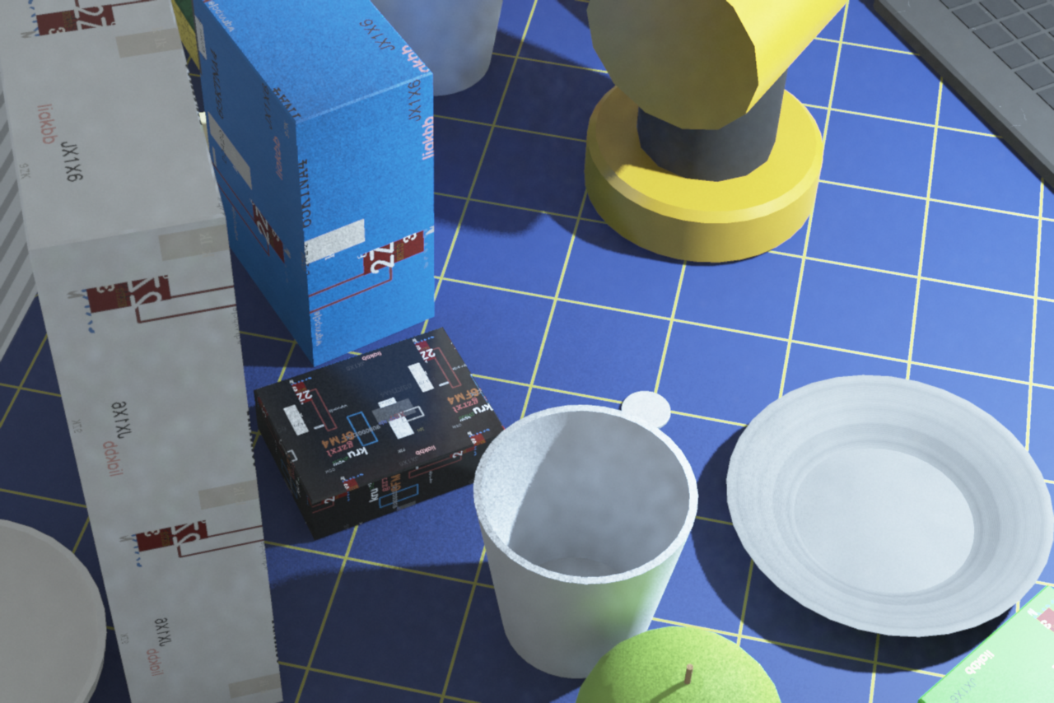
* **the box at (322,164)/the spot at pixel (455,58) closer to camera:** the box at (322,164)
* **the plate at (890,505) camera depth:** 0.864 metres
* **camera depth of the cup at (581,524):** 0.827 metres
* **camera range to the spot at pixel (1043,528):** 0.841 metres
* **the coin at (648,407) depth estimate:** 0.900 metres
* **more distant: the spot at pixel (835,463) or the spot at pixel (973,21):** the spot at pixel (973,21)
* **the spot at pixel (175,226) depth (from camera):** 0.583 metres
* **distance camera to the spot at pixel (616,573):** 0.835 metres
